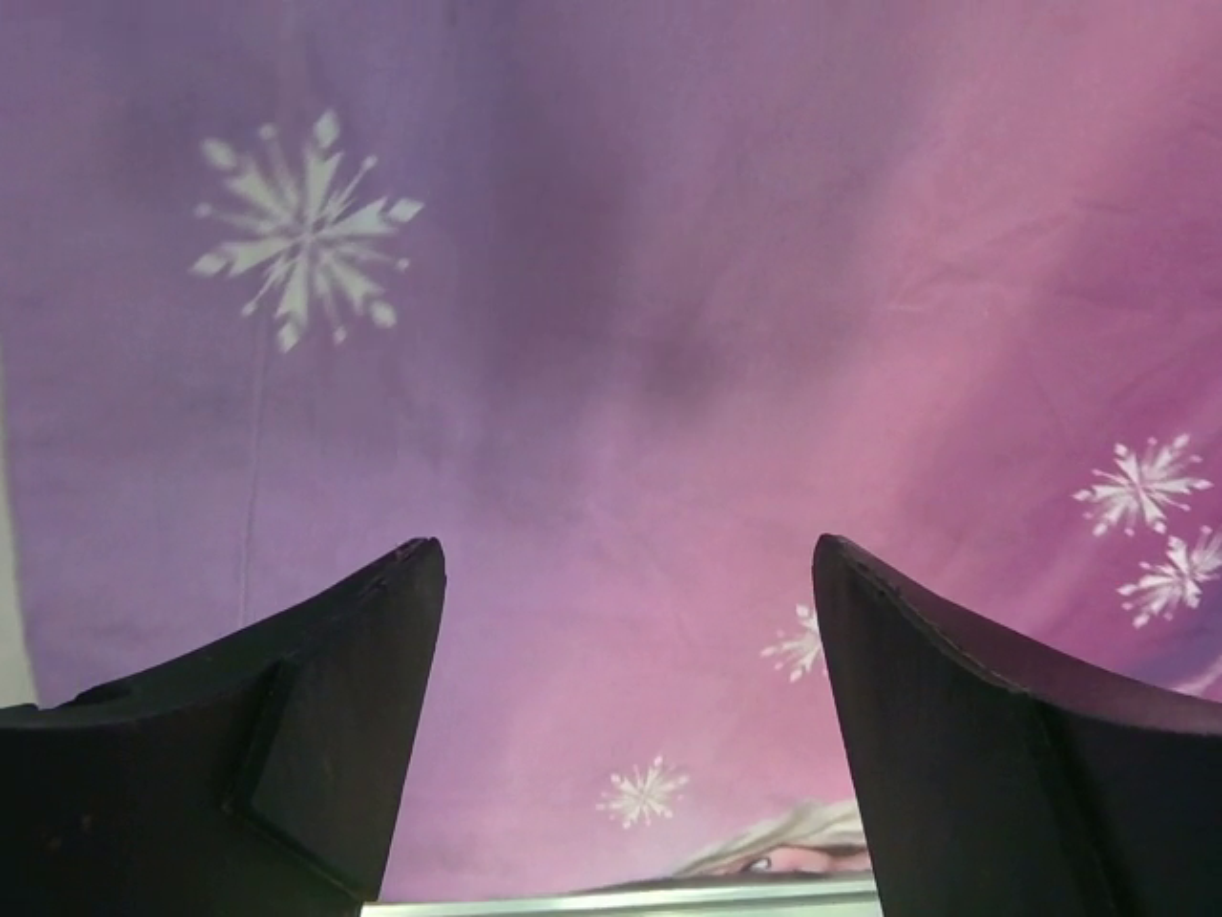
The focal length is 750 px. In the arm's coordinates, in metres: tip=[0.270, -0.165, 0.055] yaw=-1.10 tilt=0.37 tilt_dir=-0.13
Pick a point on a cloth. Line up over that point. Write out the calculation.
Cloth: pixel (631, 383)
Spot straight below the gripper: (593, 457)
Offset right in the image ≈ 0.010 m
Offset up in the image ≈ 0.020 m
Image right, in the arm's axes = (cos(yaw), sin(yaw)) = (cos(-1.10), sin(-1.10)) = (0.454, -0.891)
Image up, in the arm's axes = (-sin(yaw), cos(yaw)) = (0.891, 0.454)
Move = offset right * image right + offset up * image up = 0.010 * (0.454, -0.891) + 0.020 * (0.891, 0.454) = (0.022, 0.000) m
Target = tip + move = (0.270, -0.165) + (0.022, 0.000) = (0.292, -0.165) m
Length of the move = sqrt(0.022^2 + 0.000^2) = 0.022 m
Lined up to begin with (within 0.02 m)? 0.022 >= 0.02, so no
